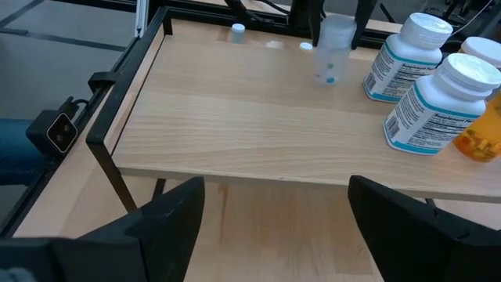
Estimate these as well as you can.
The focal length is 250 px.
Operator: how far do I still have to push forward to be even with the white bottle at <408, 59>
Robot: 6.0 in
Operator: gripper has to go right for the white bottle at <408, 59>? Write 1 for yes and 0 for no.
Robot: 1
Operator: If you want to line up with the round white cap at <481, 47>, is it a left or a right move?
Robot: Right
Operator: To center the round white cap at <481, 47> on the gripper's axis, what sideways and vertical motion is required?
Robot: Right: 8.4 in, up: 2.2 in
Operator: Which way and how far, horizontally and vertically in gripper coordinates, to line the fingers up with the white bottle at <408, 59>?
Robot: Right: 5.4 in, up: 1.8 in
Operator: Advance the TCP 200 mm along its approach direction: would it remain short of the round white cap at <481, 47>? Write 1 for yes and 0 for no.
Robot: 0
